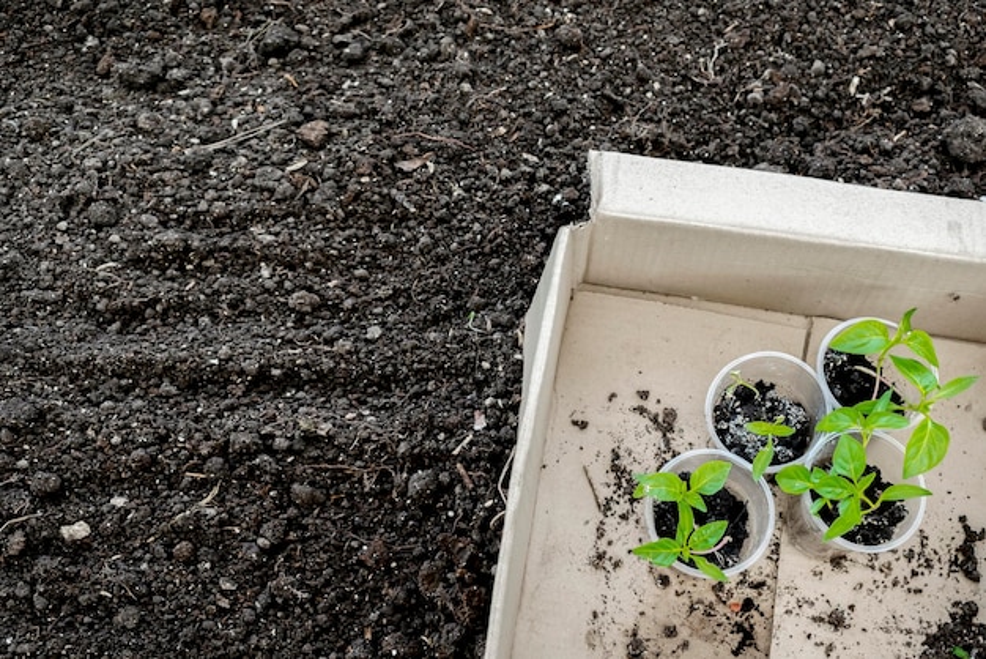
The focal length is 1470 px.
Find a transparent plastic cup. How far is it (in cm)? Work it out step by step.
Position in the image: (741, 492)
Endpoints: (679, 456), (766, 552)
Size in pixels = √((766 - 679)² + (552 - 456)²) = 130 px
True size ≈ 7.4 cm
Depth = focal length · true size / size in pixels = 1470 · 7.4 / 130 = 83.7 cm
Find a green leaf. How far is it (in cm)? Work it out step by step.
Position in the image: (925, 446)
Endpoints: (908, 476), (939, 423)
Size in pixels = √((939 - 908)² + (476 - 423)²) = 61 px
True size ≈ 3.1 cm
Depth = focal length · true size / size in pixels = 1470 · 3.1 / 61 = 74.7 cm
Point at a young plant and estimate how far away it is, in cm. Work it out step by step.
Position in the image: (915, 376)
Endpoints: (876, 320), (944, 457)
Size in pixels = √((944 - 876)² + (457 - 320)²) = 153 px
True size ≈ 7.8 cm
Depth = focal length · true size / size in pixels = 1470 · 7.8 / 153 = 74.9 cm
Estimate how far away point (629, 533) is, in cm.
84.5
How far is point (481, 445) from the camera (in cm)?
82.9
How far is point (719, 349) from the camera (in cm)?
88.5
